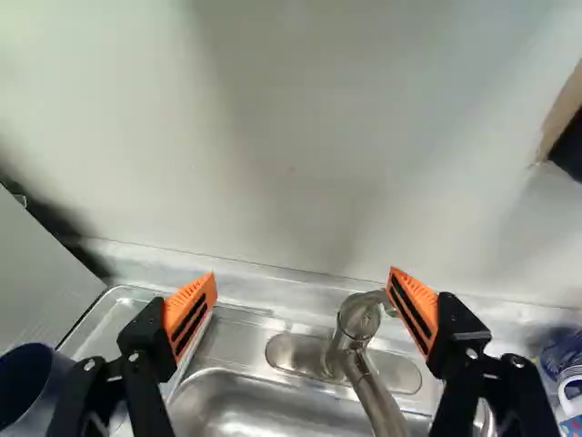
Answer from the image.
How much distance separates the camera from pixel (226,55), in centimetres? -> Pixel (226,55) sits about 18.9 centimetres away.
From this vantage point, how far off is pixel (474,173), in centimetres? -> Somewhere near 22.1 centimetres.
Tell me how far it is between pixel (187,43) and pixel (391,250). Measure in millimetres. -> The distance is about 332 millimetres.
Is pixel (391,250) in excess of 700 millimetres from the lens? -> No
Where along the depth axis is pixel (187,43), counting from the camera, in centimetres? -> Roughly 18.7 centimetres.
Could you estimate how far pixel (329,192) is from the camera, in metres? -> Approximately 0.268 metres.
